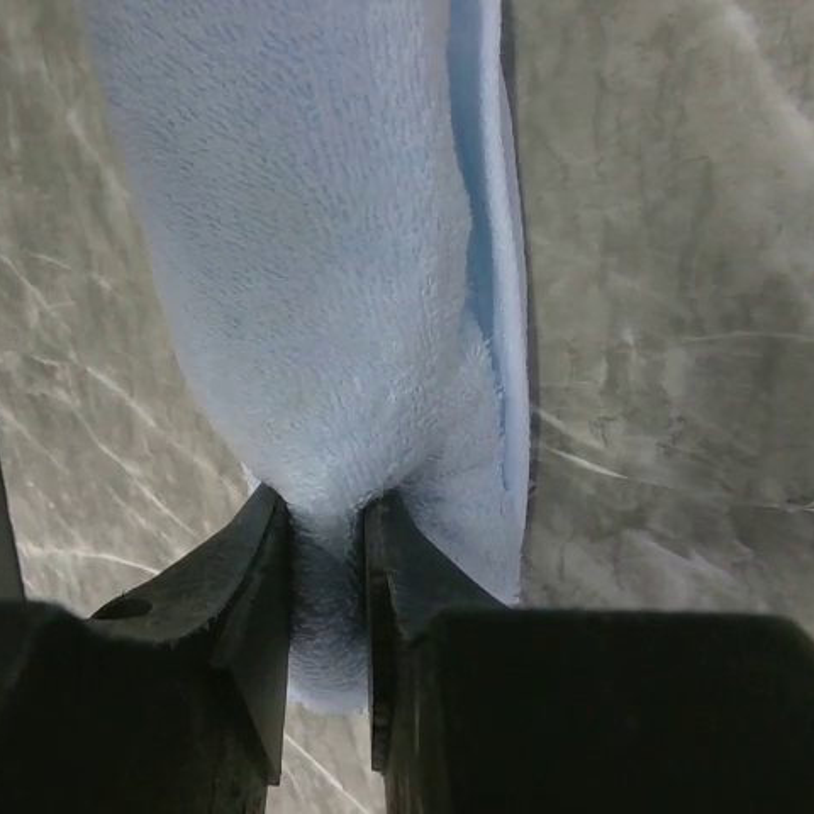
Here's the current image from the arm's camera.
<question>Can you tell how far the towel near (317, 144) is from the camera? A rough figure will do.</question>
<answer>Close to 11cm.</answer>
